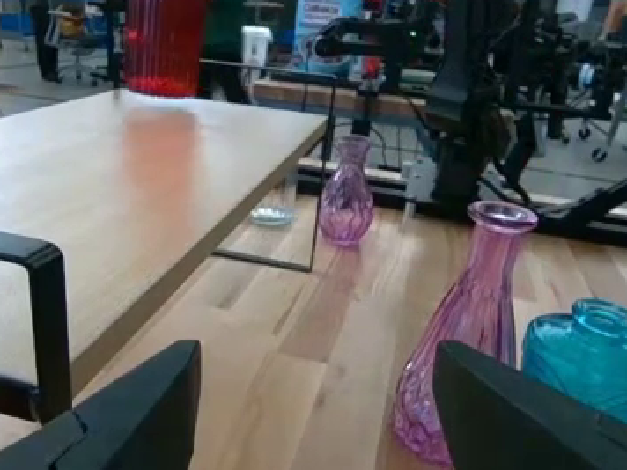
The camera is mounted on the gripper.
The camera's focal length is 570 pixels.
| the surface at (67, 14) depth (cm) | 515.5 |
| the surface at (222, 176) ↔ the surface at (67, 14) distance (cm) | 568.3 |
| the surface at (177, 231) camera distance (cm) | 22.6 |
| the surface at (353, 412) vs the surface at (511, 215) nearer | surface at (511, 215) |
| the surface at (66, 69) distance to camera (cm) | 555.2 |
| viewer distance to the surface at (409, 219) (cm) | 71.9 |
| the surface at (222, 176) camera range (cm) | 30.4 |
